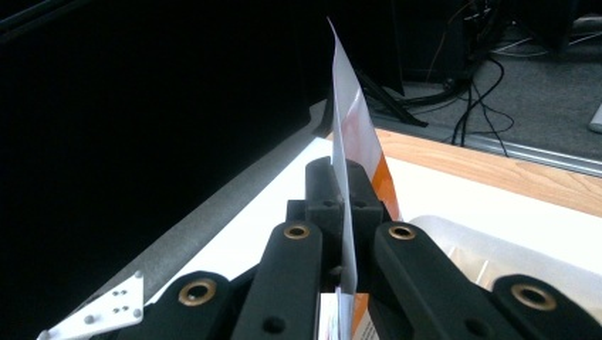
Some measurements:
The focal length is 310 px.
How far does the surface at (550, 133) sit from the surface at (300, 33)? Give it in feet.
The distance is about 3.7 feet.

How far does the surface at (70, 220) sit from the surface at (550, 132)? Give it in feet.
The distance is about 6.0 feet.

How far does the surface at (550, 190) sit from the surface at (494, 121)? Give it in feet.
The distance is about 3.8 feet.

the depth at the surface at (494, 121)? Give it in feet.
Looks like 4.5 feet.

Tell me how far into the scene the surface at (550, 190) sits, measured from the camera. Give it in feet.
I'd say 1.3 feet.

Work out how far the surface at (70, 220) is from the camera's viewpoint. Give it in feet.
3.4 feet.

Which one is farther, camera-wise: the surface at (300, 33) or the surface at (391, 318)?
Probably the surface at (300, 33).

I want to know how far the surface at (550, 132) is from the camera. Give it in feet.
Maybe 4.0 feet.

